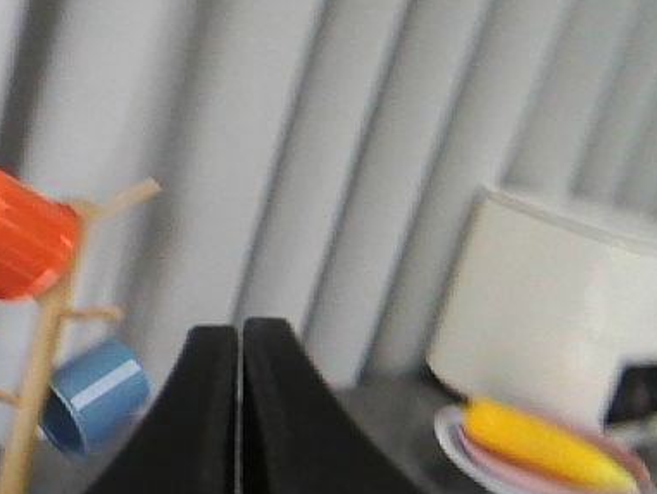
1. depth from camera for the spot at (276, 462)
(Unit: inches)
~3.2 inches
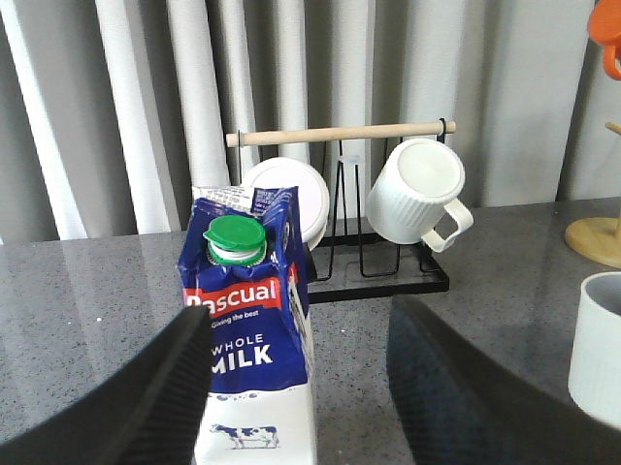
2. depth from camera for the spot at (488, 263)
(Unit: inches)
~22.8 inches
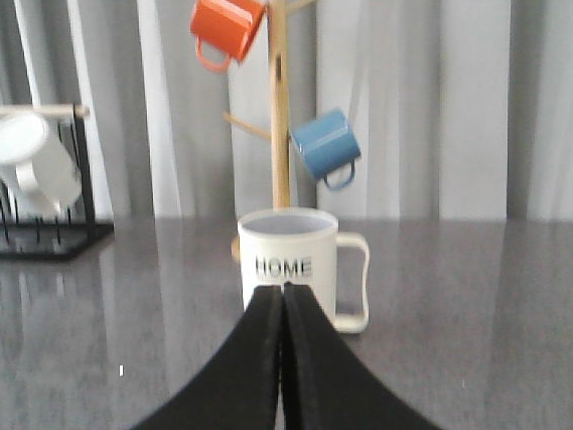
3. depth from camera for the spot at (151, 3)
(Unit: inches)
~27.9 inches
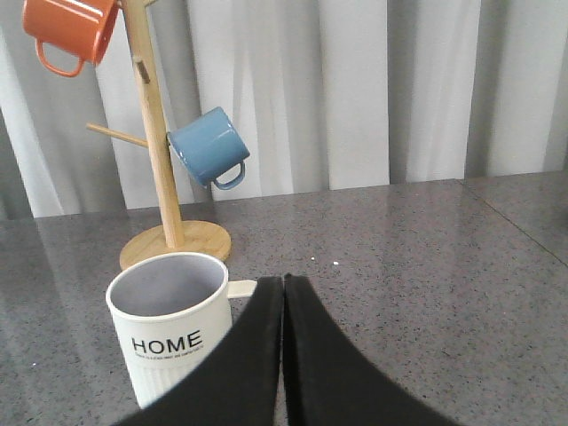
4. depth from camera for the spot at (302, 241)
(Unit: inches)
~21.0 inches
